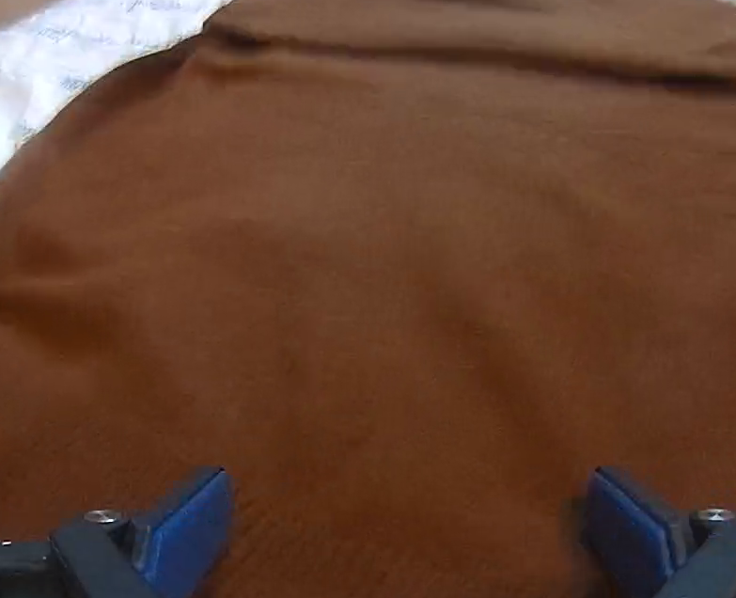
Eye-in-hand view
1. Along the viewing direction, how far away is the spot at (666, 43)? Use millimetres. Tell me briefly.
Roughly 348 mm from the viewpoint.
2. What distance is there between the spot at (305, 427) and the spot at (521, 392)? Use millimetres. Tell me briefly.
About 61 mm.
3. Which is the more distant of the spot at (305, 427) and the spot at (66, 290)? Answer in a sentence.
The spot at (66, 290) is further.
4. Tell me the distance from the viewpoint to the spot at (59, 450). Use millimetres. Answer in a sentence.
It's 198 mm away.
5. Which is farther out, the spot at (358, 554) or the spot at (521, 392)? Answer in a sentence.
The farther one is the spot at (521, 392).
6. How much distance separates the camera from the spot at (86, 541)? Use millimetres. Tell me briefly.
Estimated at 87 mm.
